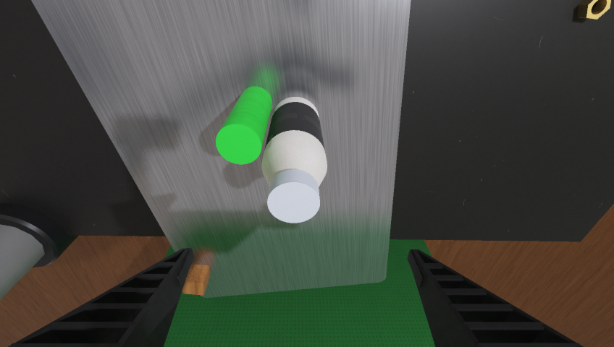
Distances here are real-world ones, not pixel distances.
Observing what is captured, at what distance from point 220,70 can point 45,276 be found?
2.275m

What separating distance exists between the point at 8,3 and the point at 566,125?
0.498 metres

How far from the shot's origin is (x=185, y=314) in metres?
0.600

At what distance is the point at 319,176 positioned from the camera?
0.168 metres

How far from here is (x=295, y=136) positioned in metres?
0.172

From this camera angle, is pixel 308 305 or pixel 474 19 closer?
pixel 474 19

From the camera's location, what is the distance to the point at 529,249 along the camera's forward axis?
1.664 m

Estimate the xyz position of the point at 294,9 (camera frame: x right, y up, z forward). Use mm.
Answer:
(-10, 128, 206)

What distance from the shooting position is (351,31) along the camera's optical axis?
216mm

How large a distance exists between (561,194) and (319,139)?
1.071 ft

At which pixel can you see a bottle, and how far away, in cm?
[294,160], 16.0 cm

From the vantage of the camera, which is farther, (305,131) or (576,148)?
(576,148)

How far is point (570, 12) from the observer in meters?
0.213

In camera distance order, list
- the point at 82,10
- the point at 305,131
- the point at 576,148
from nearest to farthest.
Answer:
the point at 305,131
the point at 82,10
the point at 576,148

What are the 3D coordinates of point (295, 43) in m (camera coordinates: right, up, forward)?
(-0.009, 0.108, 0.220)

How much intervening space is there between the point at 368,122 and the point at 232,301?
565 millimetres

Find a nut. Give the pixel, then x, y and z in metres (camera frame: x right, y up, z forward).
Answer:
(597, 10), at (0.229, 0.129, 0.209)

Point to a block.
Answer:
(196, 280)

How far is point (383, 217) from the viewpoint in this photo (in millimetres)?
329

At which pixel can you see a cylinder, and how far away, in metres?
(245, 126), 0.166 metres

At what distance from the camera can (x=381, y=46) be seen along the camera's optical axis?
223mm
